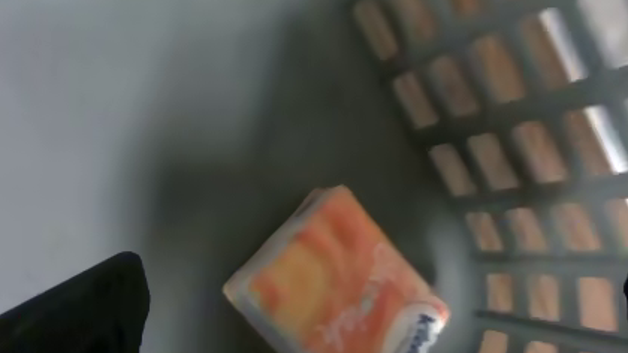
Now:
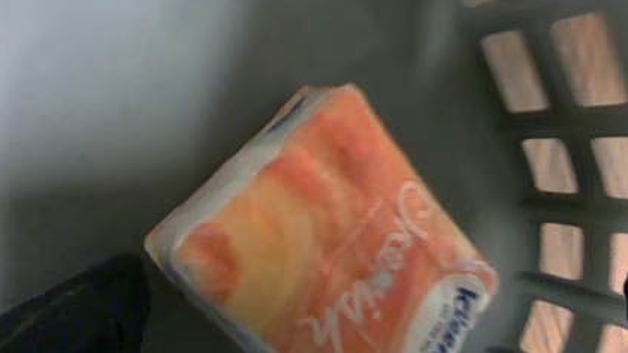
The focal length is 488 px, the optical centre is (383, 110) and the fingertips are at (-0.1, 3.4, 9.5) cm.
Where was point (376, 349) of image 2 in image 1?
[364, 349]
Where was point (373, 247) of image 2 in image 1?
[359, 284]
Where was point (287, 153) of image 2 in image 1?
[306, 228]
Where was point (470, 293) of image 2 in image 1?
[429, 318]
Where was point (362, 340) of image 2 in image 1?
[355, 343]
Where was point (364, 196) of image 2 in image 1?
[352, 253]
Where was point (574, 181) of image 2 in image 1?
[500, 242]
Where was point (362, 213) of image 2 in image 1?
[352, 263]
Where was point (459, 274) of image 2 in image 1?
[419, 304]
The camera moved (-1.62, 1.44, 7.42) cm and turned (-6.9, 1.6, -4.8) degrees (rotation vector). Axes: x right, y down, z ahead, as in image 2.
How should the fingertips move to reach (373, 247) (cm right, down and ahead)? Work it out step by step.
In image 1: (359, 284)
Lens distortion: small
With the camera's turn undone = (359, 284) rotated by (6.9, -1.6, 4.8) degrees = (335, 217)
Shift in x = 335 − 373 = -38 px
Pixels from centre = 335 − 383 = -48 px
Depth = (focal length × move right − pixels from centre × move ahead) ÷ shift = (488 × (-1.62) − (-48) × 7.42) ÷ (-38) = (-790.56 − (-356.16)) ÷ (-38) = -434.4 ÷ (-38) = 11.4 cm
Right of the camera = (x − centre x) × depth ÷ focal length = (373 − 383) × 11.4 ÷ 488 = -0.2 cm
Down from the camera = (y − centre y) × depth ÷ focal length = (247 − 110) × 11.4 ÷ 488 = 3.2 cm
Offset = (right, down, depth) − fingertips = (-0.2, 3.2, 11.4) − (-0.1, 3.4, 9.5) = (-0.1, -0.2, 1.9) cm
Between the fingers? no
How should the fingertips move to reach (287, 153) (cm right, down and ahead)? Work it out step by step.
In image 1: (306, 228)
Lens distortion: small
With the camera's turn undone = (306, 228) rotated by (6.9, -1.6, 4.8) degrees = (287, 161)
Shift in y = 161 − 153 = 8 px, too small to triangulate
Estimated depth ≈ 9.7 cm
Right of the camera = (x − centre x) × depth ÷ focal length = (287 − 383) × 9.7 ÷ 488 = -1.9 cm
Down from the camera = (y − centre y) × depth ÷ focal length = (153 − 110) × 9.7 ÷ 488 = 0.9 cm
Offset = (right, down, depth) − fingertips = (-1.9, 0.9, 9.7) − (-0.1, 3.4, 9.5) = (-1.8, -2.5, 0.2) cm
Between the fingers? no
